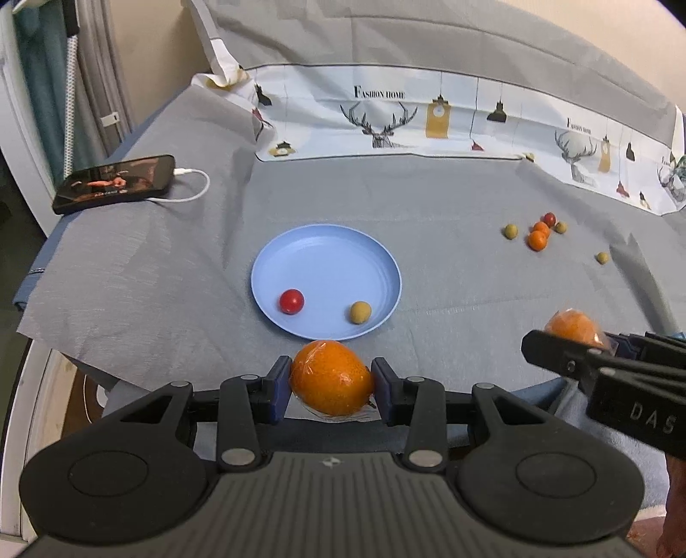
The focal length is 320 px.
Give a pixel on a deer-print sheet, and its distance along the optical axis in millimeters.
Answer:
(386, 125), 721 millimeters

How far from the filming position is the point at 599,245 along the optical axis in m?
0.546

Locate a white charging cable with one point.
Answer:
[206, 186]

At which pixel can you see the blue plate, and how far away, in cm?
(326, 241), 48.6 cm

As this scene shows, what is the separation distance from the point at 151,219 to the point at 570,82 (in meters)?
1.052

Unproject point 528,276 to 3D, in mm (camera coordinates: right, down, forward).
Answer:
(337, -19, 482)

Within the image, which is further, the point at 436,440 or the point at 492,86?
the point at 492,86

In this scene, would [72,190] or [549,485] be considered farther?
[72,190]

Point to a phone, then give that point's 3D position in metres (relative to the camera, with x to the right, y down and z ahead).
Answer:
[116, 183], at (-0.261, -0.124, 0.302)

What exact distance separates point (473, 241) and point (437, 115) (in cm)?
39.6

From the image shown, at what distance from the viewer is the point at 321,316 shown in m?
0.409

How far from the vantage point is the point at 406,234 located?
525mm

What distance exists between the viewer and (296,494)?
0.163 feet

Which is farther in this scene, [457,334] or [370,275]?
[370,275]

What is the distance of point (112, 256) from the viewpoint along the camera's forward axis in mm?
260

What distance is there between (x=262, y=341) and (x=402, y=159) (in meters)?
0.511

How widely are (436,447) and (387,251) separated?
1.334 ft

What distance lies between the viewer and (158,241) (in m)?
0.304

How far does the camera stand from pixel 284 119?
683mm

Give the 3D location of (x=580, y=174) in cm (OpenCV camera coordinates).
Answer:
(75.8, -34.5, 72.2)

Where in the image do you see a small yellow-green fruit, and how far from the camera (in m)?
(359, 312), 0.397 m

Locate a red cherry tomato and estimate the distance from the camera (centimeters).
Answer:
[292,301], 39.5 centimeters

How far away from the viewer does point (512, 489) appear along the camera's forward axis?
0.147ft
